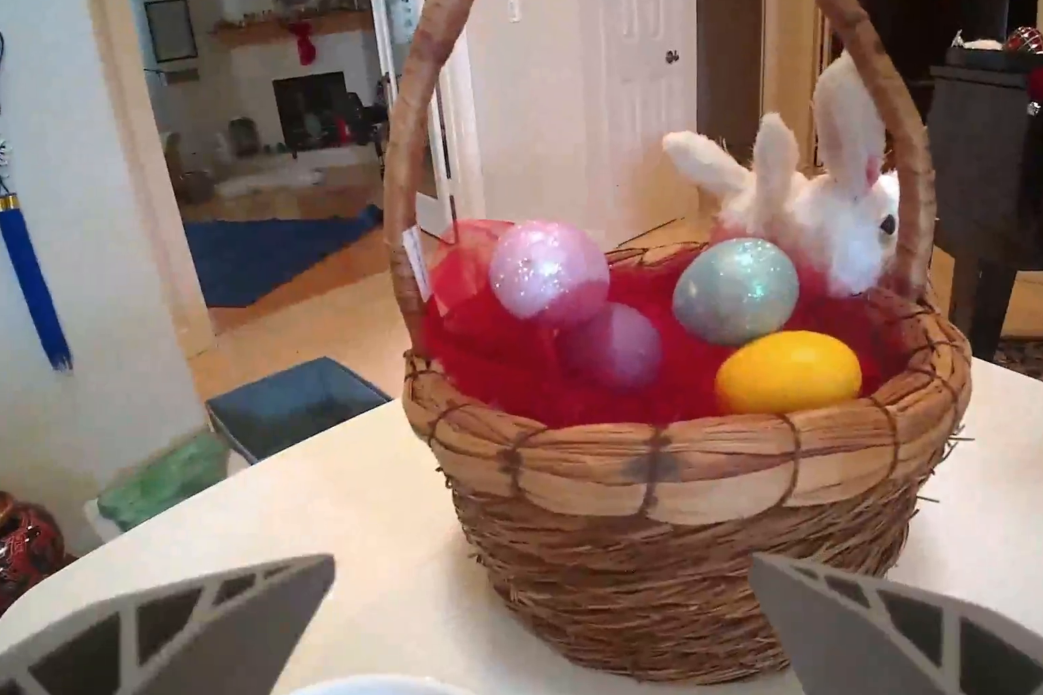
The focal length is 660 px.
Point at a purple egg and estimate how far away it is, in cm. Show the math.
Position in the image: (613, 349)
Opposite edges: (589, 322), (656, 378)
Size in the image = √((656 − 589)² + (378 − 322)²) = 87 px
Real size ≈ 3.5 cm
Distance = focal length × real size ÷ size in the image = 660 × 3.5 ÷ 87 = 26.6 cm
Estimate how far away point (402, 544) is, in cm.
35.6
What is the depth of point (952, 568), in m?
0.306
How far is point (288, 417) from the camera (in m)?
1.657
